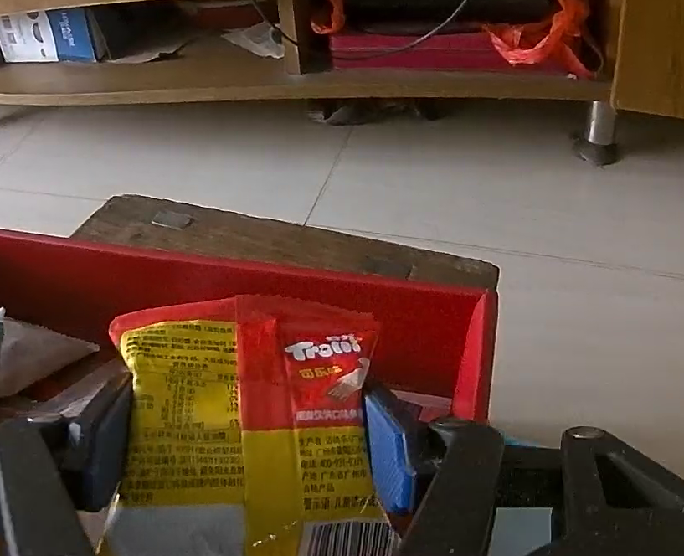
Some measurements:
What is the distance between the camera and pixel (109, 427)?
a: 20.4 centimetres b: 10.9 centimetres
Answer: b: 10.9 centimetres
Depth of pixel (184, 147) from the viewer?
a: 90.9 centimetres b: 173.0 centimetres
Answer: a: 90.9 centimetres
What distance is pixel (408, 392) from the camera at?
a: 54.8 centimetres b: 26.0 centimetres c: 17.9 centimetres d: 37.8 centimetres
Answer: b: 26.0 centimetres
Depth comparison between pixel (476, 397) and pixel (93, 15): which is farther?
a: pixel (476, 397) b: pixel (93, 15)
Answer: b: pixel (93, 15)
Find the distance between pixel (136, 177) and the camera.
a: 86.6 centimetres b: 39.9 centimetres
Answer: a: 86.6 centimetres
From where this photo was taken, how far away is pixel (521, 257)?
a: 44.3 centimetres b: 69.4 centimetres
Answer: b: 69.4 centimetres
